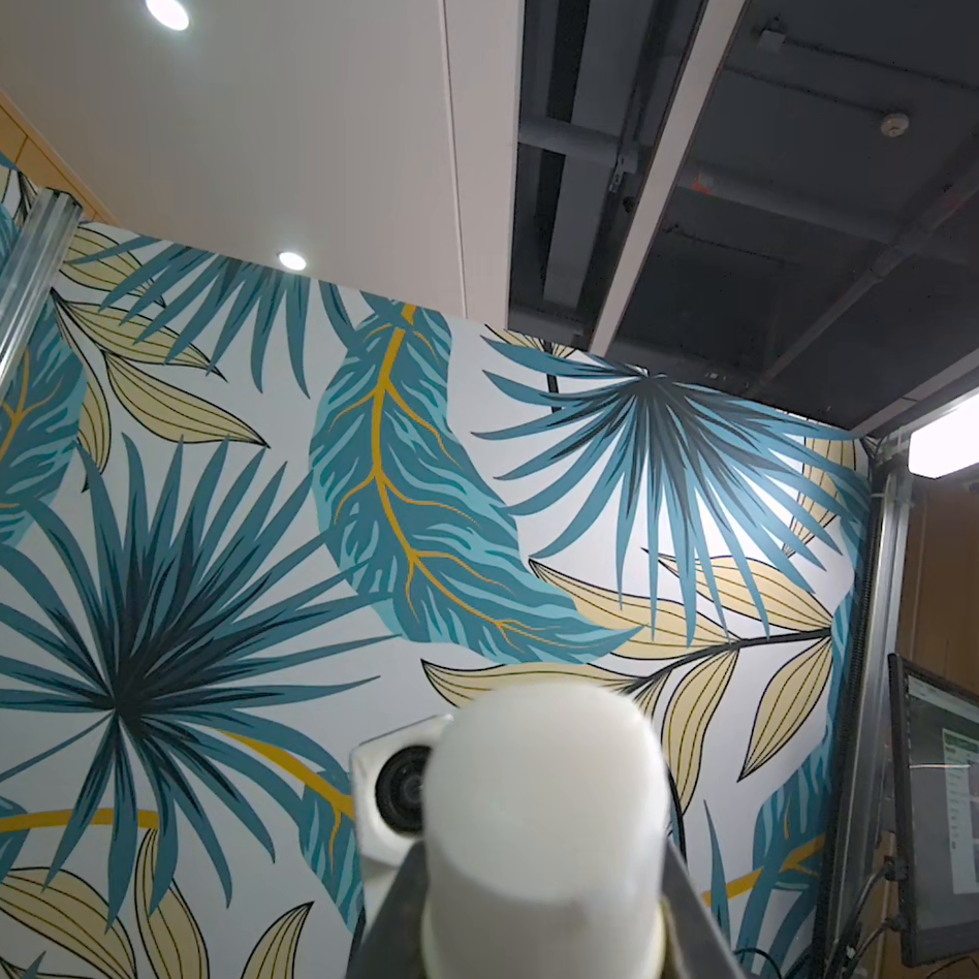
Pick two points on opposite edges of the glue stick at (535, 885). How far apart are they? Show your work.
Real size ~ 2.1 cm
Endpoints: (428, 885), (659, 887)
Size in pixels = sqrt((659 - 428)**2 + (887 - 885)**2) = 231 px
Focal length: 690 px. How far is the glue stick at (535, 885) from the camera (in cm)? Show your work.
Distance = focal length * real size / size in pixels = 690 * 2.1 / 231 = 6.3 cm
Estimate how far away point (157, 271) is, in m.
0.82
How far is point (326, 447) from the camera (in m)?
0.78
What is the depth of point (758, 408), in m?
0.83
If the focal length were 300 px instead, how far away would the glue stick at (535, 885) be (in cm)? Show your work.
Distance = focal length * real size / size in pixels = 300 * 2.1 / 231 = 2.7 cm
